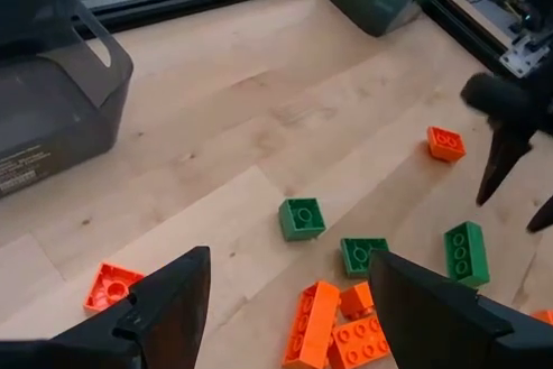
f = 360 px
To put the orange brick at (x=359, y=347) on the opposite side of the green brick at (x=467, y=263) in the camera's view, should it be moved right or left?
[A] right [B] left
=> A
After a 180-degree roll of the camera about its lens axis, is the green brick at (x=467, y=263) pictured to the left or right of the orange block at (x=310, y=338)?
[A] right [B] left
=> B
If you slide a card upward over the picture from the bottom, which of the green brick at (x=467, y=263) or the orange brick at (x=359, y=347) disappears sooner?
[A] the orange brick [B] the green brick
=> A
